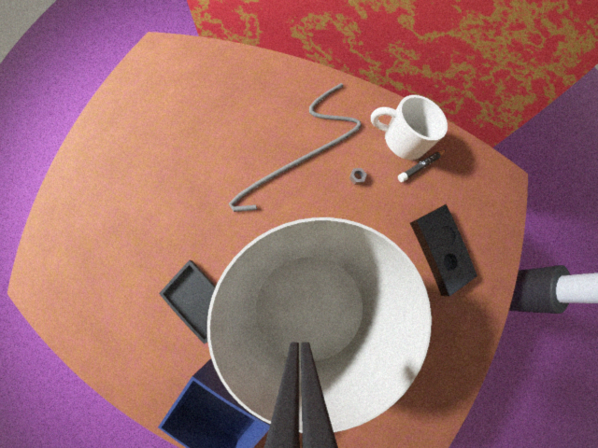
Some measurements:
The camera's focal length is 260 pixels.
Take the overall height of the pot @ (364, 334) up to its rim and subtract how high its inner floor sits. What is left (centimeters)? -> 13.6
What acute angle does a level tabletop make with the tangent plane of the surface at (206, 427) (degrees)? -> 89
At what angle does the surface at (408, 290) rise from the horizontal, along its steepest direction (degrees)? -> 87
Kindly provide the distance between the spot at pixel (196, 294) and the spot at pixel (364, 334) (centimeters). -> 20.5
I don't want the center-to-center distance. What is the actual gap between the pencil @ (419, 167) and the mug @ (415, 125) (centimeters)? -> 0.6
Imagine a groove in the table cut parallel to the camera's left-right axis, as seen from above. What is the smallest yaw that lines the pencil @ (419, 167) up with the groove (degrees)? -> 32
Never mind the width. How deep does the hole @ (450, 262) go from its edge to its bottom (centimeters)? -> 1.4
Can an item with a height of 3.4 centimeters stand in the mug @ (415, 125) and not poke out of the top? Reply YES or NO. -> YES.
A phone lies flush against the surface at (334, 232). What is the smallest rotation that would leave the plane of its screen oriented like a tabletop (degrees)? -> 86
